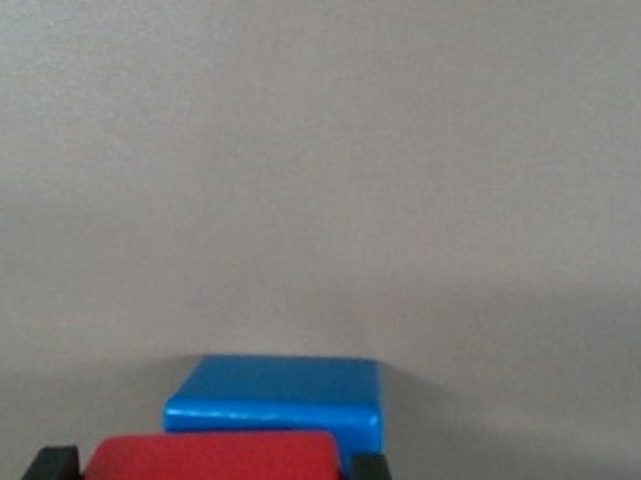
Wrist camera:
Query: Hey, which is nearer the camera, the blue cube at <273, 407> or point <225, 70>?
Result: blue cube at <273, 407>
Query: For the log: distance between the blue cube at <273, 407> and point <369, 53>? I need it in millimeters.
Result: 101
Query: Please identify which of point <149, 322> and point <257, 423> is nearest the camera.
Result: point <257, 423>
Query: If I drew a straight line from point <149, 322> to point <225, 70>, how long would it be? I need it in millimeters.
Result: 77
